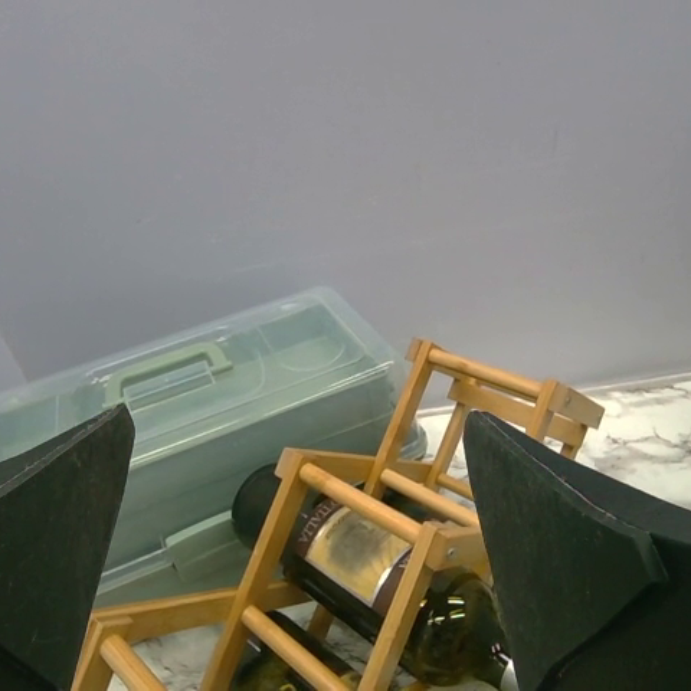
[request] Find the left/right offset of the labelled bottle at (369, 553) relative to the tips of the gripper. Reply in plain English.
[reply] Roughly 1.4 inches to the right for the labelled bottle at (369, 553).
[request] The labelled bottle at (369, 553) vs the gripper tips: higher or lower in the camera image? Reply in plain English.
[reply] In the camera image, the labelled bottle at (369, 553) appears lower than the gripper tips.
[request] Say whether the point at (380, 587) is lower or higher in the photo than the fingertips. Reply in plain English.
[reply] In the photo, the point at (380, 587) appears lower than the fingertips.
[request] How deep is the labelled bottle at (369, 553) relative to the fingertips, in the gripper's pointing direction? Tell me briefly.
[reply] 2.1 inches along the approach axis.
